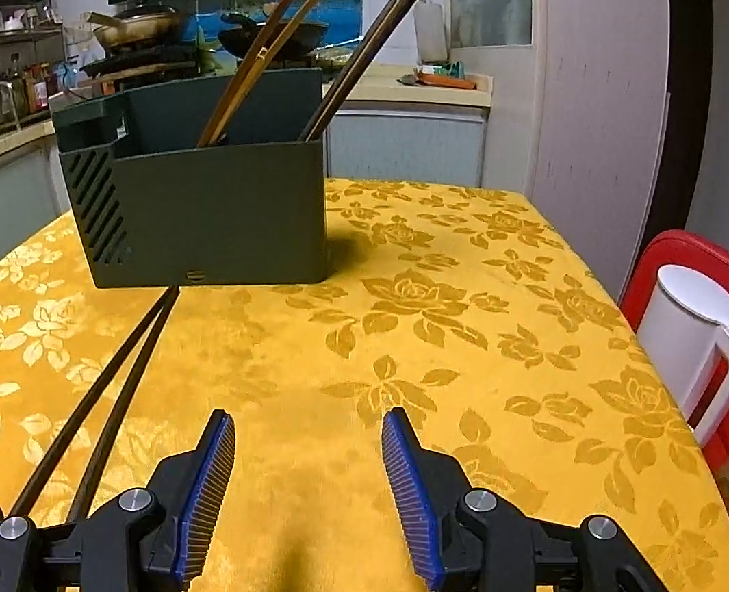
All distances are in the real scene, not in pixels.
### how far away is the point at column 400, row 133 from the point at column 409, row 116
Approximately 4.8 centimetres.

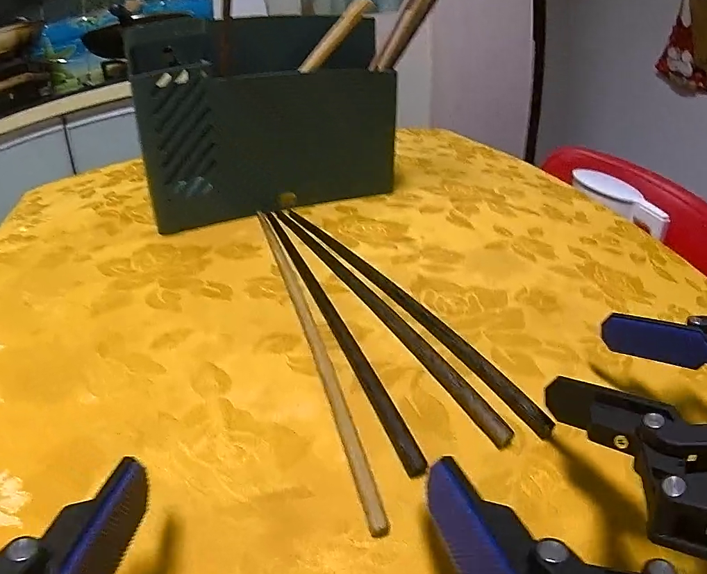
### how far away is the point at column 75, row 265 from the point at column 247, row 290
Approximately 14.7 centimetres.

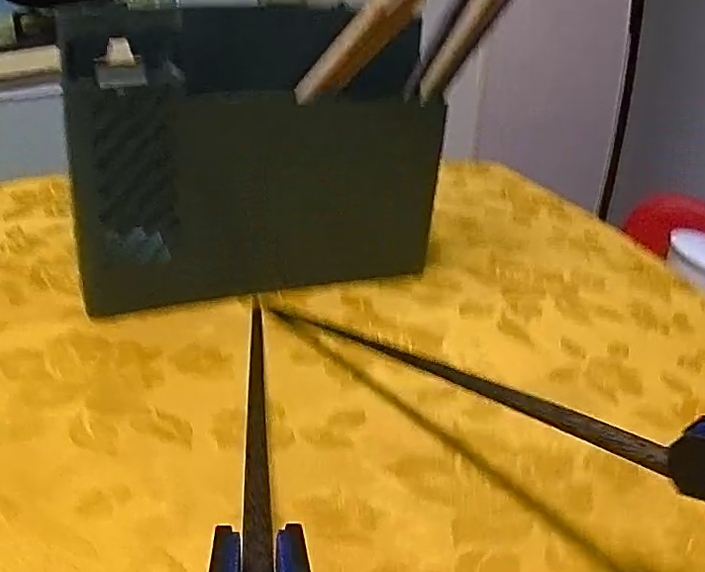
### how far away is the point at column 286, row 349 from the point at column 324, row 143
Approximately 11.1 centimetres.

